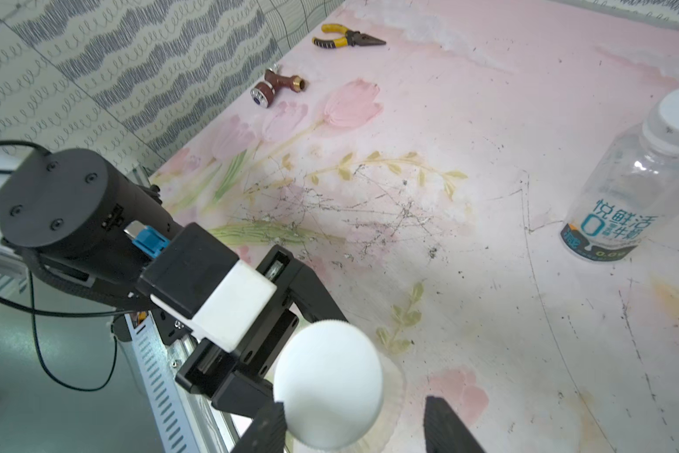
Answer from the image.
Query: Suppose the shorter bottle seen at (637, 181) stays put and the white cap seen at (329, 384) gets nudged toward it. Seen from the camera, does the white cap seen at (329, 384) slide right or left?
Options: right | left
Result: right
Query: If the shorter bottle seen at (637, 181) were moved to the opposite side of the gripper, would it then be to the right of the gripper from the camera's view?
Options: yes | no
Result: no
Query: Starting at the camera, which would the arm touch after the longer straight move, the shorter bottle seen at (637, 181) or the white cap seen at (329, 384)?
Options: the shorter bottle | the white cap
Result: the shorter bottle
